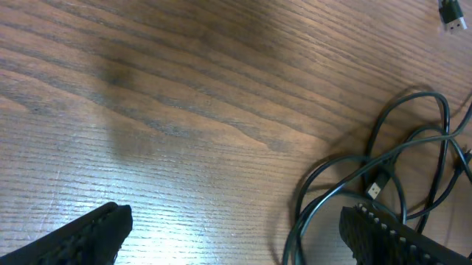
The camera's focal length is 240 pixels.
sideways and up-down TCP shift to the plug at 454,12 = 218 millimetres right, then 76 millimetres up
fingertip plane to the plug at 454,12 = 198 millimetres
